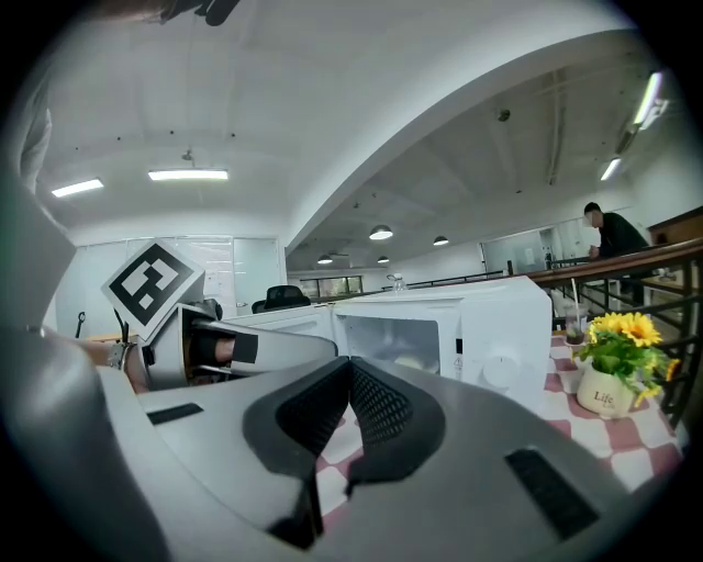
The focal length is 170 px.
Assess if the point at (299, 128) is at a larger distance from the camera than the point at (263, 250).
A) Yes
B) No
B
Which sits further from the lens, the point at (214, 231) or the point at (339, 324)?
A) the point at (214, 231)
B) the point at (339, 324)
A
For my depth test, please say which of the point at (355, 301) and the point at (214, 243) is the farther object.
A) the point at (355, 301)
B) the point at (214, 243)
B
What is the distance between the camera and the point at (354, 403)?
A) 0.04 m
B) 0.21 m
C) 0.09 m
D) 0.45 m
C
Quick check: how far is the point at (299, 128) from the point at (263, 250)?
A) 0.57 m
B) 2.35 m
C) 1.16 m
B
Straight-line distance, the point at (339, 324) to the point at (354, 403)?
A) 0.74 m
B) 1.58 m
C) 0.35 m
C
